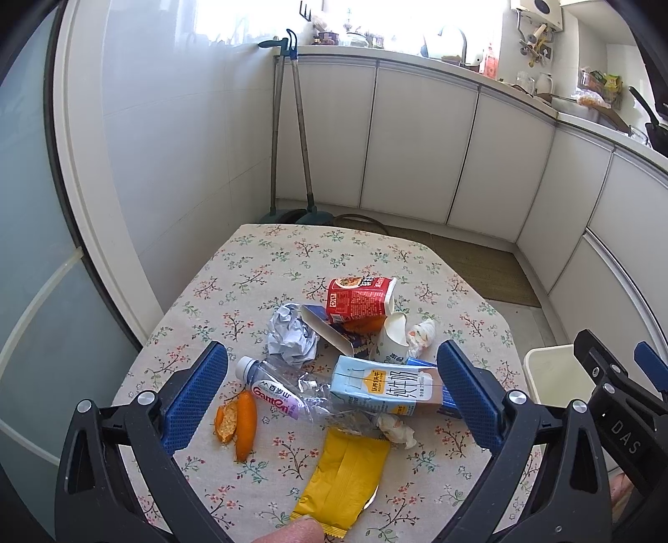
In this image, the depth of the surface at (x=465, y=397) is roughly 3 in.
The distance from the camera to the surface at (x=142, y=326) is 13 in.
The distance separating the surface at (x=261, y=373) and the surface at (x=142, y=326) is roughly 9 in.
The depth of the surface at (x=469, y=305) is 18 in.
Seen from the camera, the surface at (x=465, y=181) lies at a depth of 36 in.
